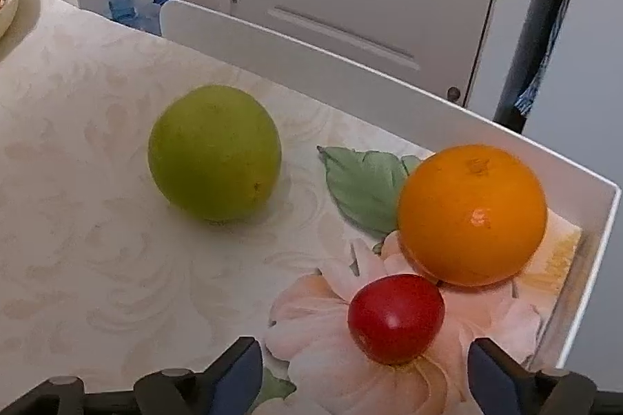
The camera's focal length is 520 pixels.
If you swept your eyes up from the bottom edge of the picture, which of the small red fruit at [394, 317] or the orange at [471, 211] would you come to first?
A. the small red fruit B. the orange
A
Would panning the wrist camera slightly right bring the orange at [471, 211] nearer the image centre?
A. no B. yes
B
